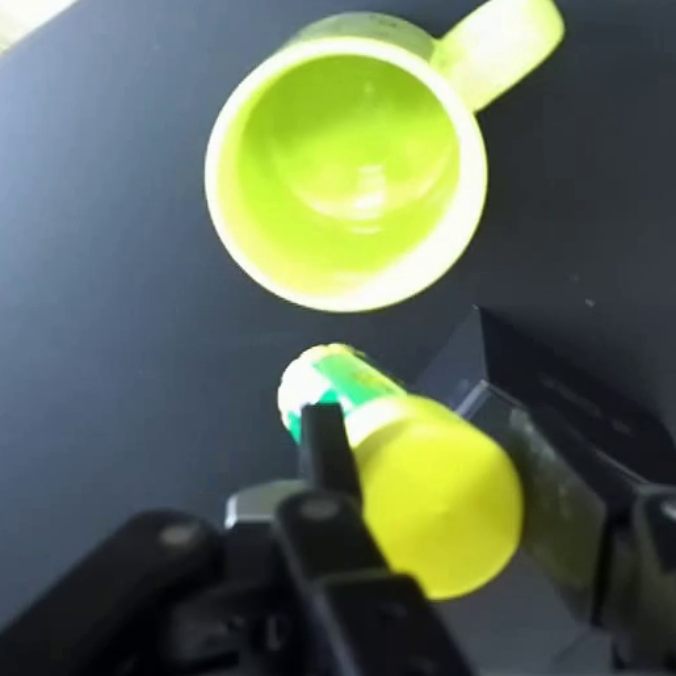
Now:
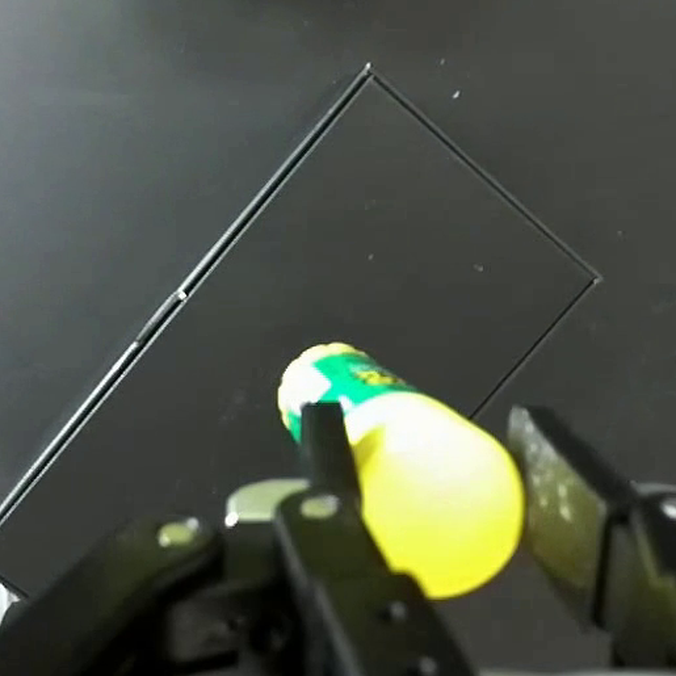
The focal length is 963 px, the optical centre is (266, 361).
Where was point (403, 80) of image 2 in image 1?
[531, 290]
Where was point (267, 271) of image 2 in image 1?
hidden
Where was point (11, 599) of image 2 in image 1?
out of view
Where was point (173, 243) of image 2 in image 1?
hidden
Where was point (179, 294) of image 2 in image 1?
hidden
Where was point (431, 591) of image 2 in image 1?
on the gripper
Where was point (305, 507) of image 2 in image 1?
on the gripper
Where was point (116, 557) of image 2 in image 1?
on the gripper
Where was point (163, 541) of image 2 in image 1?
on the gripper
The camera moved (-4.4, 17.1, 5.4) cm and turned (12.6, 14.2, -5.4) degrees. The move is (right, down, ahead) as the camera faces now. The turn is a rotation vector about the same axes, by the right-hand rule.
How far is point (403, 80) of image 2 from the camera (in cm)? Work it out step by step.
Match in image 1: (531, 290)
Lens distortion: small
Corrected for the turn = (531, 290) rotated by (-12.6, -14.2, 5.4) degrees = (282, 516)
Disparity in y = 516 - 80 = 436 px
Pixels from centre = 516 - 361 = 155 px
Depth = (focal length * move down - pixels from centre * move ahead) / disparity = (963 * 17.1 - 155 * 5.4) / 436 = (16467.3 - 837) / 436 = 15630.3 / 436 = 35.8 cm
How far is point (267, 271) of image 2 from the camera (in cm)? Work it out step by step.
Match in image 1: hidden, so can't triangulate
Estimated depth ~ 29.2 cm
